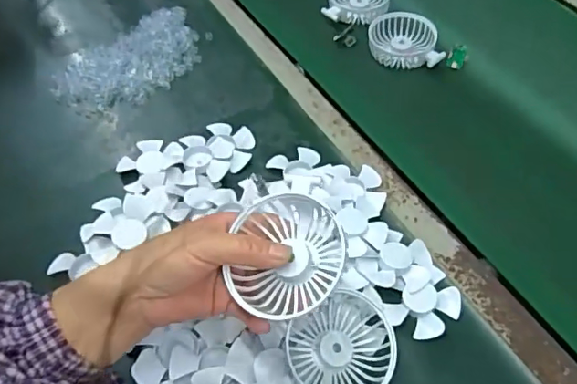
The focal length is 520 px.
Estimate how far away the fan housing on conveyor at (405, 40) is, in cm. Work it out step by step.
Opposite edges: (370, 53), (445, 53)
Real size ~ 10.1 cm
Size in the image = 445 - 370 = 75 px
Depth = focal length * real size / size in the image = 520 * 10.1 / 75 = 70.0 cm
